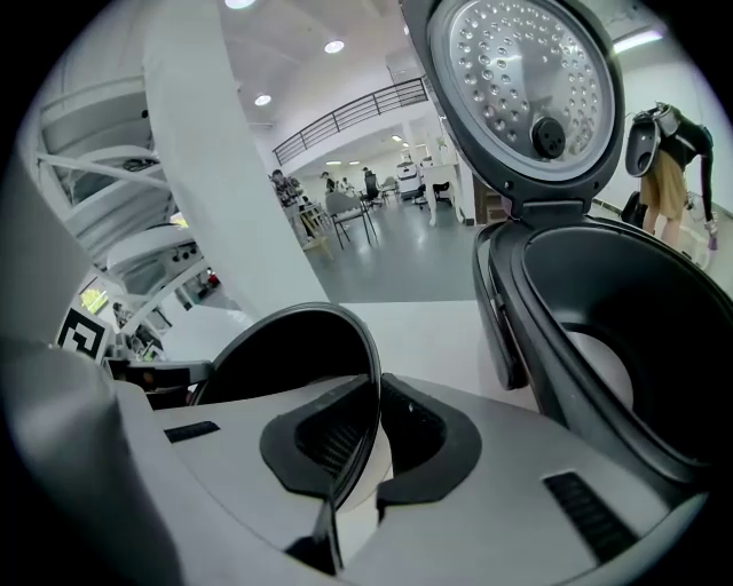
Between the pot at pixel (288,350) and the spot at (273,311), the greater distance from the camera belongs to the spot at (273,311).
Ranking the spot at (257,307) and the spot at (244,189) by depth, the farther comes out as the spot at (257,307).
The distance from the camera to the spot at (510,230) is 13.9 centimeters.
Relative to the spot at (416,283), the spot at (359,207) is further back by 67.7 centimeters.
